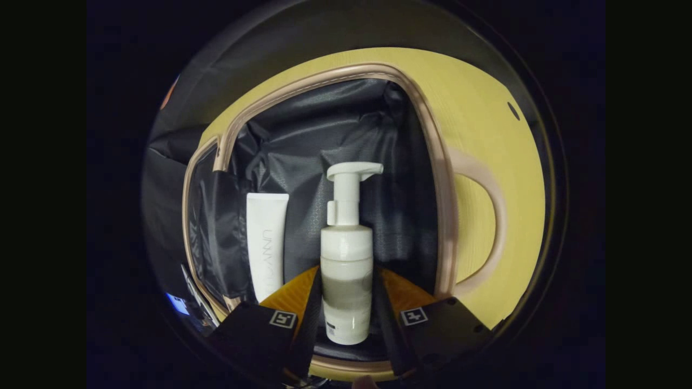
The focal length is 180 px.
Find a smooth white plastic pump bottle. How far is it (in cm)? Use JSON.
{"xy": [347, 236], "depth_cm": 11.5}
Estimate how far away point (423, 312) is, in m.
0.066
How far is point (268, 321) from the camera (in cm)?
6.1
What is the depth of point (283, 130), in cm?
21.2
